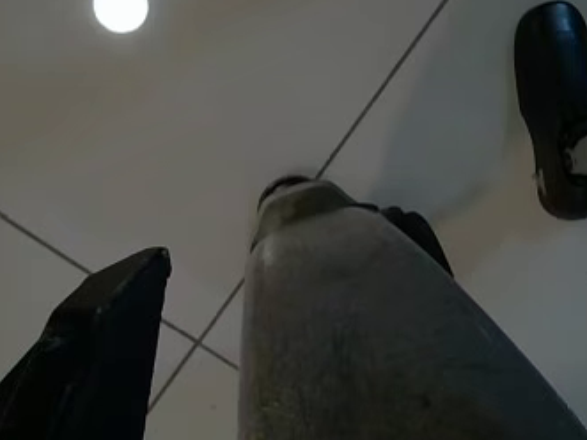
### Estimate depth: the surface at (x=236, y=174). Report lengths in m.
0.646

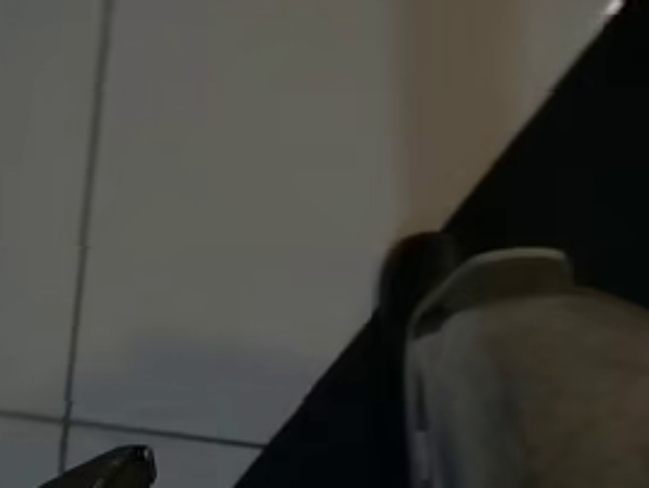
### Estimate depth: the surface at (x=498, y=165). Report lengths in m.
0.588

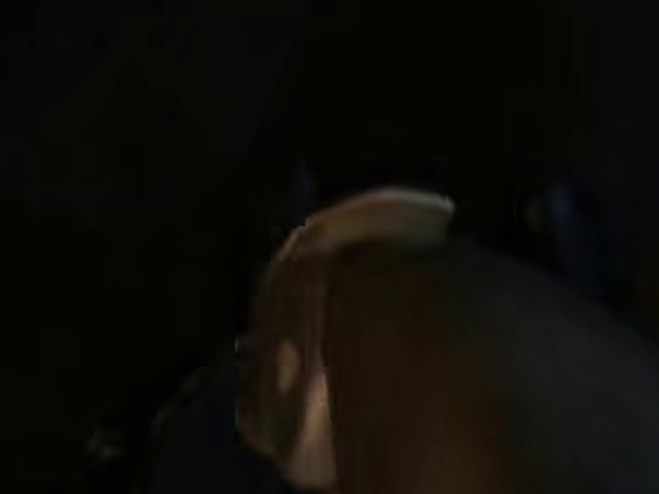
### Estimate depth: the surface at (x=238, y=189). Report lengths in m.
0.557

